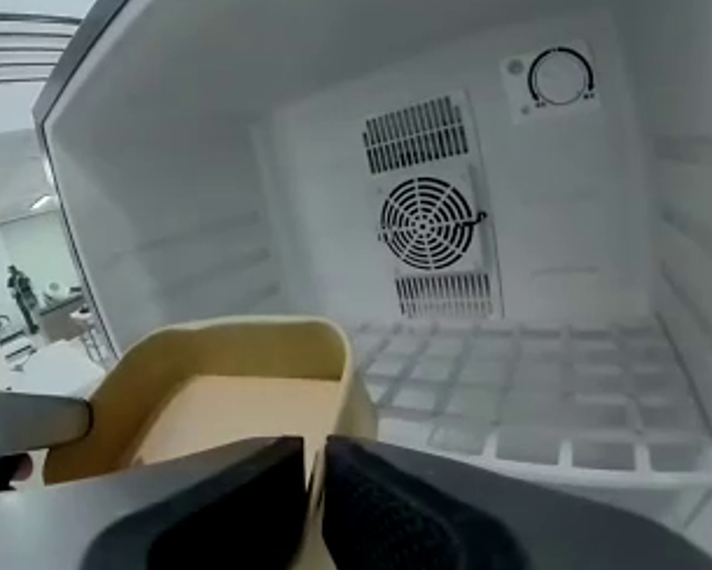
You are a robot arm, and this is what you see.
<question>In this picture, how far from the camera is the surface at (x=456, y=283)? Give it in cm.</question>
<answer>31.3 centimeters or so.</answer>
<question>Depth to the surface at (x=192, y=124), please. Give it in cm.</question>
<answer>Depth: 28.1 centimeters.</answer>
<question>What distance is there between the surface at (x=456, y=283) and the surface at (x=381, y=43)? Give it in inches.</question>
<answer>Around 8.1 inches.</answer>
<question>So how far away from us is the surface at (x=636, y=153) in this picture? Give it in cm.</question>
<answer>Around 20.4 centimeters.</answer>
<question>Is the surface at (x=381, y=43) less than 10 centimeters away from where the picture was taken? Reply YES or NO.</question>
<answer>NO</answer>
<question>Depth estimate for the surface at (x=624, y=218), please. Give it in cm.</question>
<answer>It's roughly 22.5 centimeters from the lens.</answer>
